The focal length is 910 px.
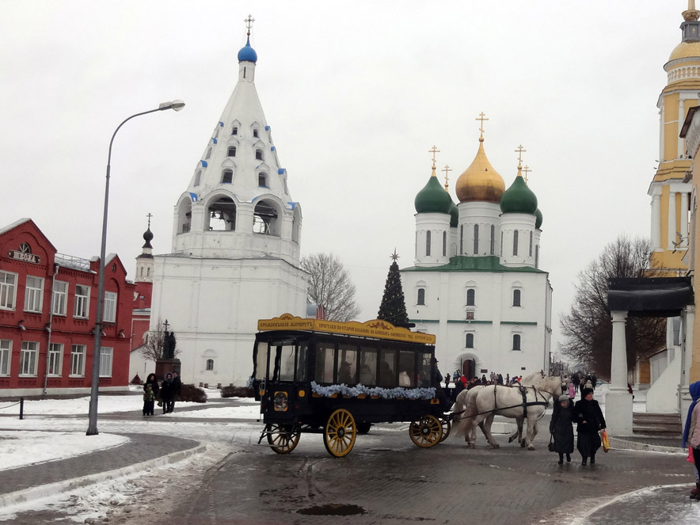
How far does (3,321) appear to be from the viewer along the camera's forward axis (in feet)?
131

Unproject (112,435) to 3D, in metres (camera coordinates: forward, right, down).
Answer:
(19.30, -5.04, 3.67)

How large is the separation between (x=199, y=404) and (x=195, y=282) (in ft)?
86.0

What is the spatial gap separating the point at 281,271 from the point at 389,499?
52694mm

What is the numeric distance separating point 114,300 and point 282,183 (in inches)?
795

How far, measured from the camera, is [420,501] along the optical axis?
11.8 meters

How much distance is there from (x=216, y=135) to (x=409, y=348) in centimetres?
4792

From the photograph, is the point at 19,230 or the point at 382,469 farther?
the point at 19,230

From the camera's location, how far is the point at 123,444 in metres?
17.6

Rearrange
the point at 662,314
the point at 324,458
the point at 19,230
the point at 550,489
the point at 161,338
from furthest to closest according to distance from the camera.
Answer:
the point at 161,338 > the point at 19,230 > the point at 662,314 > the point at 324,458 > the point at 550,489

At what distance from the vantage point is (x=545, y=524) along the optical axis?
10256 mm

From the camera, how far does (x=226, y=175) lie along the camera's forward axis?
63288 millimetres

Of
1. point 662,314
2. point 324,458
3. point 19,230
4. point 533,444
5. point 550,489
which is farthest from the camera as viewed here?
point 19,230

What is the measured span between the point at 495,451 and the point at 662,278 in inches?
308

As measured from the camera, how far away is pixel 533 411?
19.9 m

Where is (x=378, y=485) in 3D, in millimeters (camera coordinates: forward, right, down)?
(13217, 408, 3244)

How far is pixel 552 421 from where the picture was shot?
1717 cm

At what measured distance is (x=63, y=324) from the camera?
43.7m

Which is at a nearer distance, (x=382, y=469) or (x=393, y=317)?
(x=382, y=469)

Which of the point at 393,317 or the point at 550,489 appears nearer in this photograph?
the point at 550,489

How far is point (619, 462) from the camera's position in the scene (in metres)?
17.2

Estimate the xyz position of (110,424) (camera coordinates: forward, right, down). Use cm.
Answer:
(2572, -676, 456)

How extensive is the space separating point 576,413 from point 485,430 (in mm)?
3561
